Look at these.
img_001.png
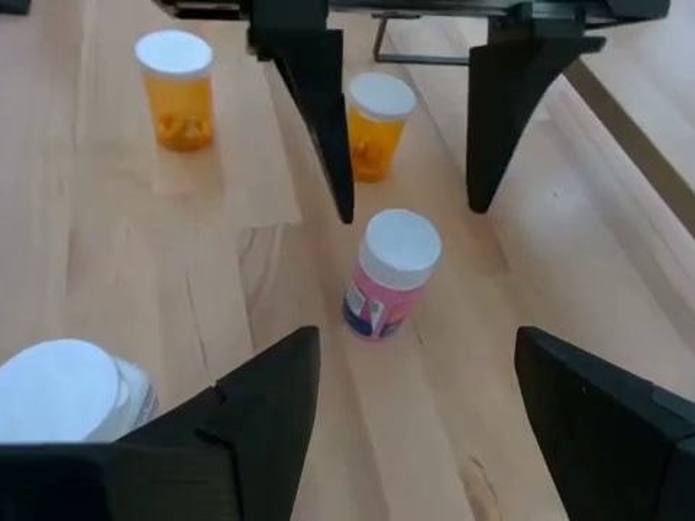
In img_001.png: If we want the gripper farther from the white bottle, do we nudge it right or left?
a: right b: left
a
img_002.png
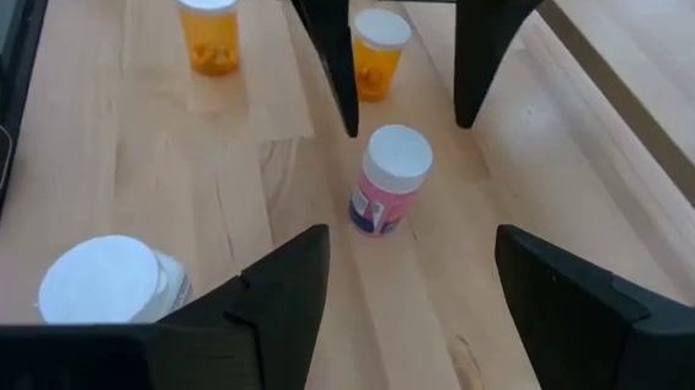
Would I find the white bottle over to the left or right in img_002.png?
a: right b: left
b
